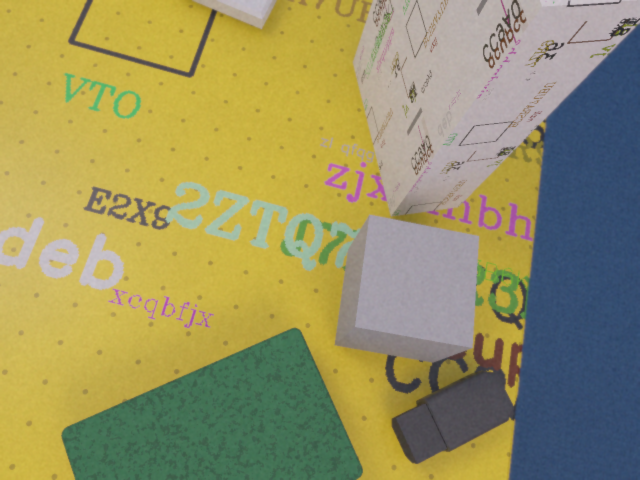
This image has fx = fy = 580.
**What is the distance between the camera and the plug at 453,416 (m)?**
0.257

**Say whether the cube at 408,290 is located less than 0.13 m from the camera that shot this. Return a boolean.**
False

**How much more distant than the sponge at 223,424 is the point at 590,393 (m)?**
0.902

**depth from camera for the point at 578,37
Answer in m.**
0.173

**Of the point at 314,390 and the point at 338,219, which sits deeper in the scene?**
point at 338,219

